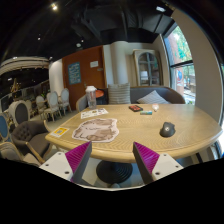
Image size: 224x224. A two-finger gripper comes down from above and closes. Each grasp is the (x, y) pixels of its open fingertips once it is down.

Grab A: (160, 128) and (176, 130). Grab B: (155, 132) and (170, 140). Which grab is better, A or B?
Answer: A

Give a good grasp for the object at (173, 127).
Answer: [[160, 128], [174, 134]]

